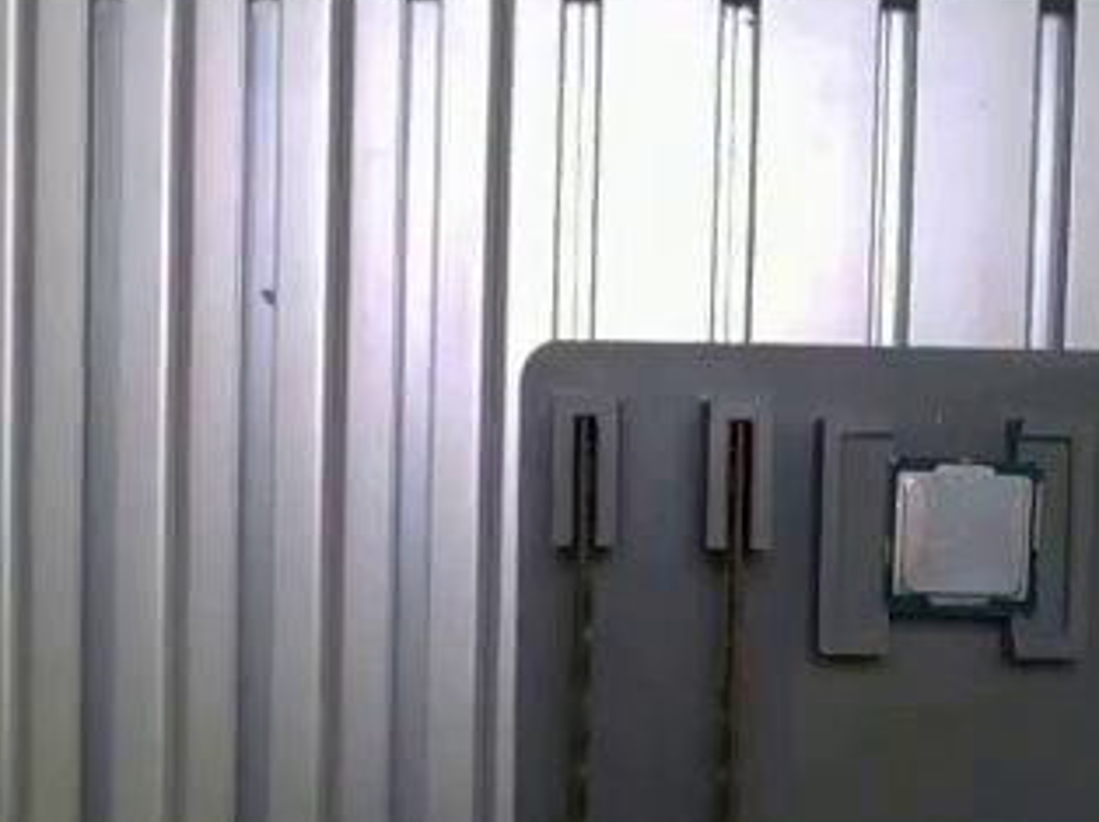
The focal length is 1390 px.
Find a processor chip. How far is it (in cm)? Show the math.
Location: (957, 508)
Edges: (962, 463), (962, 613)
Size in pixels = 613 - 463 = 150 px
Real size ~ 3.6 cm
Depth = focal length * real size / size in pixels = 1390 * 3.6 / 150 = 33.4 cm
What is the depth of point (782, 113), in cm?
34.3
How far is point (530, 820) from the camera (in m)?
0.345
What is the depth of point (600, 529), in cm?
32.2
